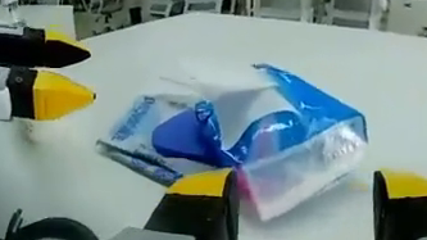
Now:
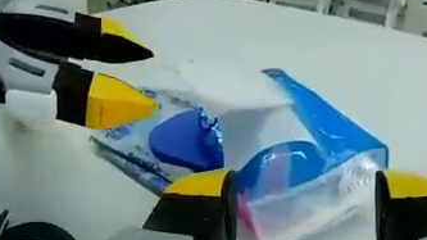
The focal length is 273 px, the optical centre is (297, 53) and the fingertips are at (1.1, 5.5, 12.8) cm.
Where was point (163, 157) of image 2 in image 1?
[166, 152]
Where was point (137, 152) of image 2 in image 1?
[142, 149]
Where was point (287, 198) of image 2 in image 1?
[278, 161]
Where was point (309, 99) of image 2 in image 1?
[293, 82]
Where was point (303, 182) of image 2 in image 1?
[290, 146]
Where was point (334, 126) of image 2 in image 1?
[314, 101]
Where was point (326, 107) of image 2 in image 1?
[308, 87]
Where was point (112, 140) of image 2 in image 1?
[118, 141]
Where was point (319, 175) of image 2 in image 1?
[304, 140]
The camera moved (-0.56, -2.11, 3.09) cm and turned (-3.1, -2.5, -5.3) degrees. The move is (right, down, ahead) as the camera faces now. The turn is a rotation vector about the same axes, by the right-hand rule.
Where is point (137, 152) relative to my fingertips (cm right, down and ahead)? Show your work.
In image 1: (142, 149)
Lens distortion: too large to triangulate
Estimated depth ≈ 20.2 cm
Right of the camera ≈ -14.4 cm
Down from the camera ≈ 8.9 cm
From the fingertips = (right, down, depth) - fingertips = (-14.4, 8.9, 20.2) - (1.1, 5.5, 12.8) = (-15.5, 3.4, 7.4) cm
Between the fingers? no
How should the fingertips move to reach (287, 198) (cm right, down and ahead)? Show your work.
In image 1: (278, 161)
Lens distortion: too large to triangulate
Estimated depth ≈ 13.8 cm
Right of the camera ≈ -0.6 cm
Down from the camera ≈ 8.2 cm
From the fingertips = (right, down, depth) - fingertips = (-0.6, 8.2, 13.8) - (1.1, 5.5, 12.8) = (-1.7, 2.7, 1.0) cm
Between the fingers? no
